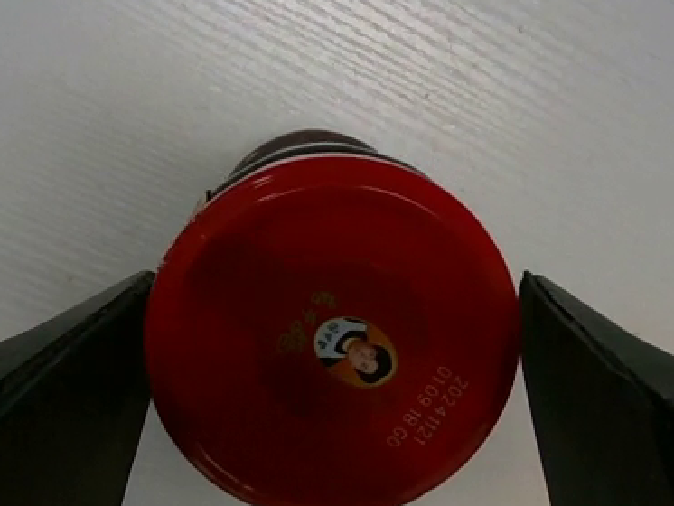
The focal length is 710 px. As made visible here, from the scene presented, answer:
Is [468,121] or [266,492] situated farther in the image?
[468,121]

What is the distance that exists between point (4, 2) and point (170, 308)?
162mm

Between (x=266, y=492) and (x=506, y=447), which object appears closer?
(x=266, y=492)

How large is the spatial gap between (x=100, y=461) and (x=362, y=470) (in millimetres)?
46

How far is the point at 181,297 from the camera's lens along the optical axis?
0.407 feet

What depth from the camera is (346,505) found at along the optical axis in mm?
134

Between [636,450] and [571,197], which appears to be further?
[571,197]

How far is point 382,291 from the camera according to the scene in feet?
0.411

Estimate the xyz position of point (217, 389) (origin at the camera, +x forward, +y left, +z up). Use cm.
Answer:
(12.7, 2.1, -2.4)

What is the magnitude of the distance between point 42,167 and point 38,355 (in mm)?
161

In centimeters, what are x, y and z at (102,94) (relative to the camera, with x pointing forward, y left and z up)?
(23.9, 7.9, 5.3)

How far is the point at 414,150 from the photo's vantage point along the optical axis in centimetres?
25.0

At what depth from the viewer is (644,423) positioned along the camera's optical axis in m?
0.082

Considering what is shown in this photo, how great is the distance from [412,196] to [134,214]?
153 mm

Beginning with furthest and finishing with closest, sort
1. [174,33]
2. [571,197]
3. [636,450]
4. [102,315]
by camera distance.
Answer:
[571,197] > [174,33] > [102,315] > [636,450]

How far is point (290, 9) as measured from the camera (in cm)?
23.7

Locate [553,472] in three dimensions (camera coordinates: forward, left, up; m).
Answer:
(0.123, -0.038, -0.038)

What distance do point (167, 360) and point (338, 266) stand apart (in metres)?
0.034

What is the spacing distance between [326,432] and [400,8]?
16.1 cm

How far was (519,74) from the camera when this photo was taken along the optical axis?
0.809ft

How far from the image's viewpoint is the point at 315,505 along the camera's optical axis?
133 millimetres

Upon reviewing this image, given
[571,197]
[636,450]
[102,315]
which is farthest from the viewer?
[571,197]

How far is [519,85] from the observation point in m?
0.247
